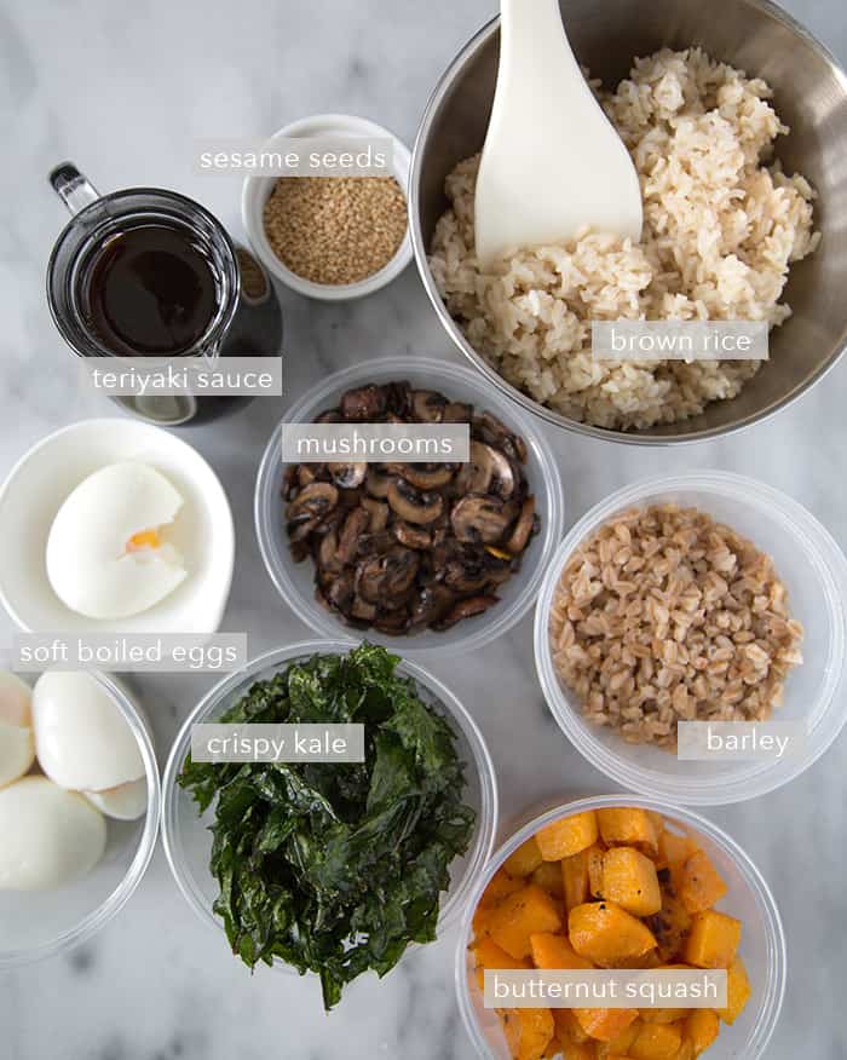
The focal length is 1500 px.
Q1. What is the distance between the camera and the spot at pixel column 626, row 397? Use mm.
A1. Around 500 millimetres.

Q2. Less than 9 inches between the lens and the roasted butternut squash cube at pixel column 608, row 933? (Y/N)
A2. N.

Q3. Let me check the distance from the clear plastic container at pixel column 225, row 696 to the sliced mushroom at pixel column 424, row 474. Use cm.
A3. 10.7 centimetres

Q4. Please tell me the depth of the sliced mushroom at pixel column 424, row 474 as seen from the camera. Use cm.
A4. I'd estimate 53.1 centimetres.

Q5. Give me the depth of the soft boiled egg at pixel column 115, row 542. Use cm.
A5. 51.4 centimetres.

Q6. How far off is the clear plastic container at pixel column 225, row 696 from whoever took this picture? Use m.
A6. Looks like 0.538 metres.

